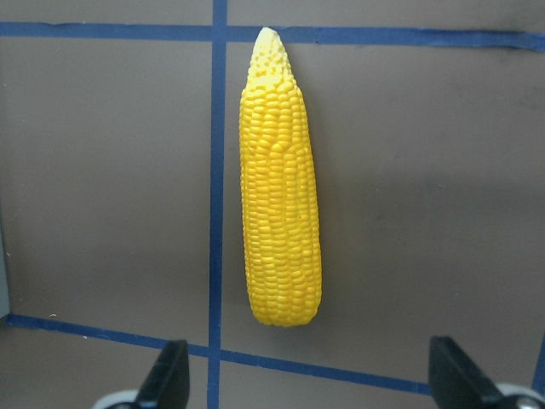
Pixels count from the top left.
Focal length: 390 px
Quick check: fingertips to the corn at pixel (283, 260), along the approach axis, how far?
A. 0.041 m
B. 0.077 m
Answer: B. 0.077 m
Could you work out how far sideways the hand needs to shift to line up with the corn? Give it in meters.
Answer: Left by 0.008 m.
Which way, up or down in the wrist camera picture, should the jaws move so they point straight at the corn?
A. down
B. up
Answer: B. up
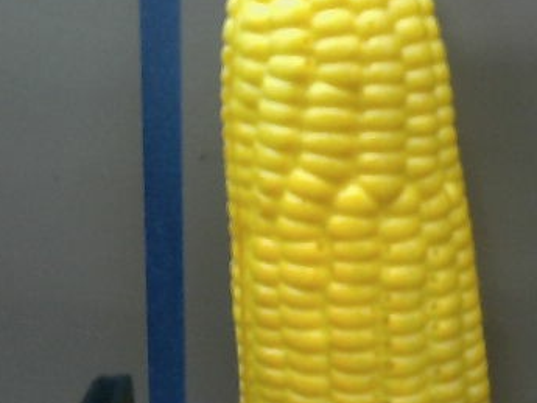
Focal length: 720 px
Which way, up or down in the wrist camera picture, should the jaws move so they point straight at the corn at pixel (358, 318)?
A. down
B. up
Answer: B. up
